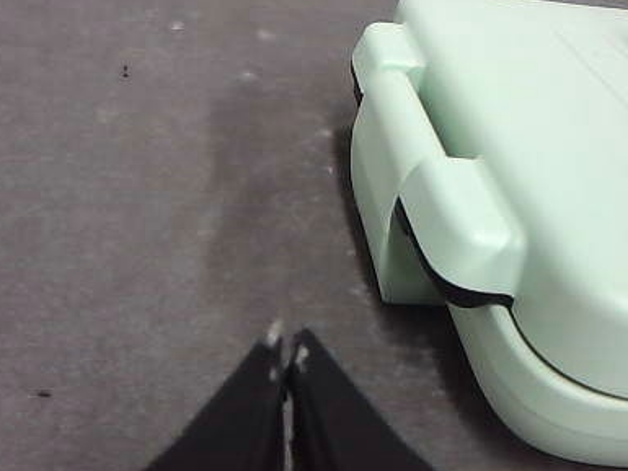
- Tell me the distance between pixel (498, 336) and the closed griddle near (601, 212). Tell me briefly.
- The vector from pixel (498, 336) to the closed griddle near (601, 212) has a length of 5 centimeters.
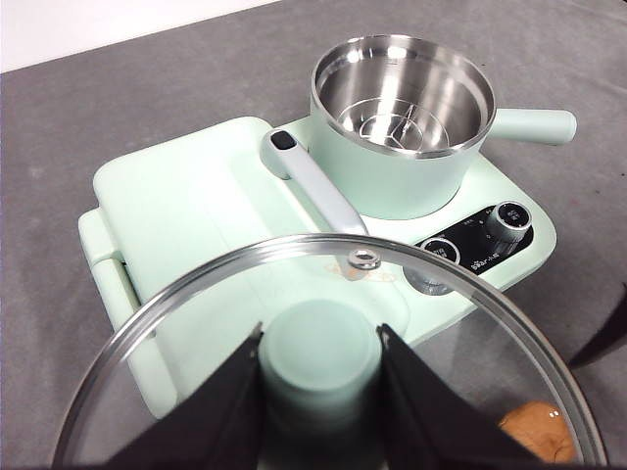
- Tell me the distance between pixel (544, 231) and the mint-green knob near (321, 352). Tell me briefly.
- The vector from pixel (544, 231) to the mint-green knob near (321, 352) has a length of 36 centimeters.
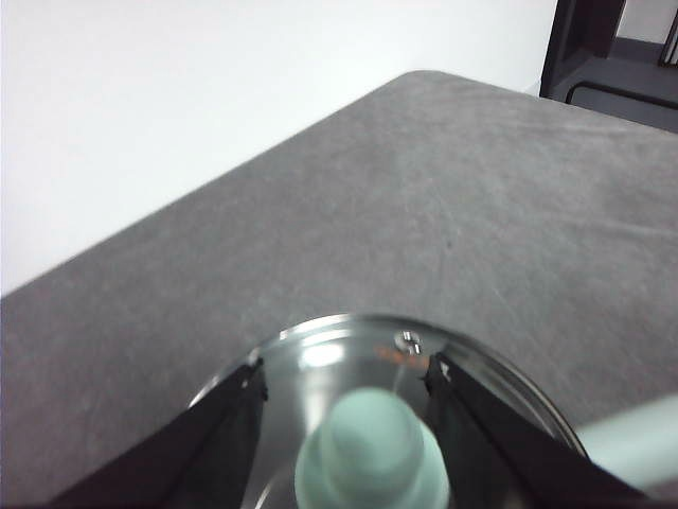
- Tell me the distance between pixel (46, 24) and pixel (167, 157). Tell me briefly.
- The vector from pixel (46, 24) to pixel (167, 157) has a length of 17 centimeters.
